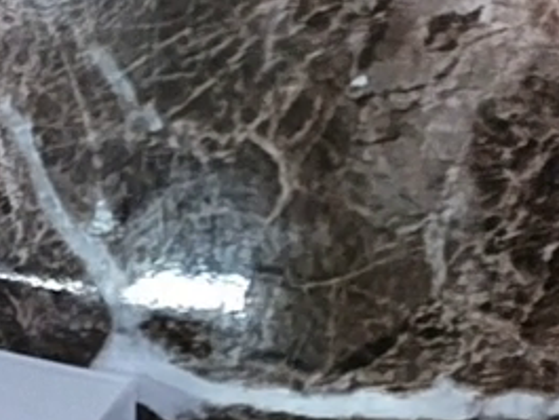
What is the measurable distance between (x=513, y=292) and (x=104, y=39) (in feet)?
0.200

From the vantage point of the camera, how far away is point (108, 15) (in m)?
0.088

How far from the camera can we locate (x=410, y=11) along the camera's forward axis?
0.081 metres

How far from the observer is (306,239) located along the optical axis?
91 millimetres

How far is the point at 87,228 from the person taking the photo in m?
0.096

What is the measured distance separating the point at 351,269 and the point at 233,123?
0.023m

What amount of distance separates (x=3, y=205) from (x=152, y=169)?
0.024 m

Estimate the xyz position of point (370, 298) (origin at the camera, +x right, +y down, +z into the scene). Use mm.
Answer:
(12, 11, 91)

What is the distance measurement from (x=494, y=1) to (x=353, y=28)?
0.017 metres

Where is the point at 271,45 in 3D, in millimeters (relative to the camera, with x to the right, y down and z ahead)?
(-1, -20, 85)

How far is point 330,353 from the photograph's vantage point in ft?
0.310

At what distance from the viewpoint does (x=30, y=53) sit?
0.091 m

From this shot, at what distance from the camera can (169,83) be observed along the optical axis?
0.089 metres

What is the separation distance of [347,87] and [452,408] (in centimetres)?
4.5

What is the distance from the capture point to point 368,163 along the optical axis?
8.7 cm

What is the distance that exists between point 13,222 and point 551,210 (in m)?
0.072

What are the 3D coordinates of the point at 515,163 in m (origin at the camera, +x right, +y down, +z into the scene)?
(0.028, -0.006, 0.083)

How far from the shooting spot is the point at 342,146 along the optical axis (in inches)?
3.42
